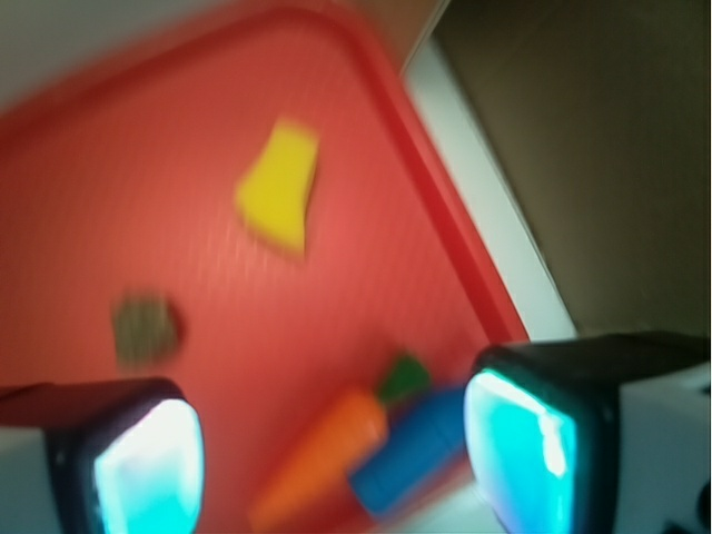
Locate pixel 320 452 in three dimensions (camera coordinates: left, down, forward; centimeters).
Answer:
(0.9, 9.6, 19.3)

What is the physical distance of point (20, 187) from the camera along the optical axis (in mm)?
199

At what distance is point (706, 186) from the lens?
13.5cm

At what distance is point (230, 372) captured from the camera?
208 mm

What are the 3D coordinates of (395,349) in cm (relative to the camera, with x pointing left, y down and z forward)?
(-3.4, 4.6, 21.9)

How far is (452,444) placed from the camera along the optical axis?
18.9 centimetres

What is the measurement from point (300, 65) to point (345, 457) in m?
0.225

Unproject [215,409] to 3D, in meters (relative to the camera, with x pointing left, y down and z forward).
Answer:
(0.070, 0.078, 0.206)

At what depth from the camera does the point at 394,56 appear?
0.206 metres

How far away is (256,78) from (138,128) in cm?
7.5

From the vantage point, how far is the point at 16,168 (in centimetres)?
19.9

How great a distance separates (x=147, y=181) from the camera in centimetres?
20.7

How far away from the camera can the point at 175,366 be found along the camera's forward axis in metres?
0.204

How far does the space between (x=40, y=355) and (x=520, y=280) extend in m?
0.296

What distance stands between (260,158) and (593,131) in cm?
17.5

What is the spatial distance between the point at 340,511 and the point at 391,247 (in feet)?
0.508

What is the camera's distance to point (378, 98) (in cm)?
21.5

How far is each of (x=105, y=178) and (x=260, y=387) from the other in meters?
0.150
